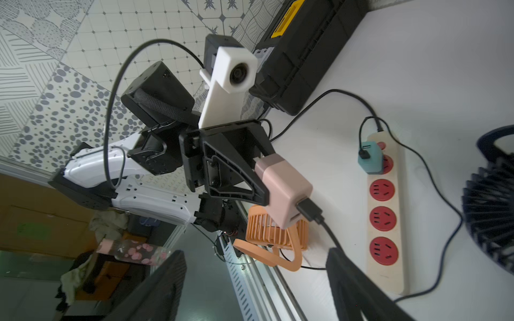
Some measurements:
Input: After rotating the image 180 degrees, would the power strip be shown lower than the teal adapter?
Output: no
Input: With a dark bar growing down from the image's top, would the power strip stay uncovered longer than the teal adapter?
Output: yes
